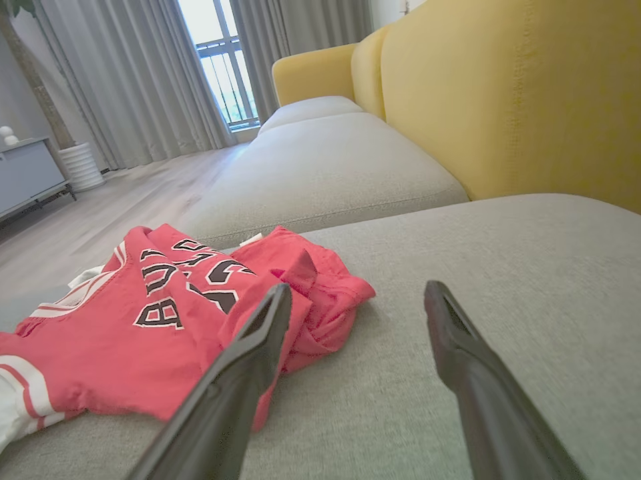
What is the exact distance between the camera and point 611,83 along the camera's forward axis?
1.408ft

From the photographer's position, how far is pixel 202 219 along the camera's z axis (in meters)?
0.64

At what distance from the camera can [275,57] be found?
128.54 inches

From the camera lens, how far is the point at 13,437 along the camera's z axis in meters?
0.20

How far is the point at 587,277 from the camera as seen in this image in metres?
0.23

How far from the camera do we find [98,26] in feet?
10.40

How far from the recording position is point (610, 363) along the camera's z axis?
0.17m

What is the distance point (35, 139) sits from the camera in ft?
8.07

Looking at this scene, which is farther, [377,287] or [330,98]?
[330,98]

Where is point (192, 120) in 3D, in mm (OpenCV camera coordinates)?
(-1266, -1191, 3507)

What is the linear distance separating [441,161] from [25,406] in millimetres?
758

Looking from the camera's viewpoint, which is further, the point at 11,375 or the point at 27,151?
the point at 27,151

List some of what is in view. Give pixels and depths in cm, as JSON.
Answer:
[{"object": "garment", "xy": [159, 326], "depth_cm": 26.7}]

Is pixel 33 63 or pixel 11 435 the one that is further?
pixel 33 63

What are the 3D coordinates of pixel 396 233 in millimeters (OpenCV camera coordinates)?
(86, -8, 363)

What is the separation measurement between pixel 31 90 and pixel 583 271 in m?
3.67

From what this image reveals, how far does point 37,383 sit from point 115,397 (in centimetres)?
7.5

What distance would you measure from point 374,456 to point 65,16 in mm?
4267
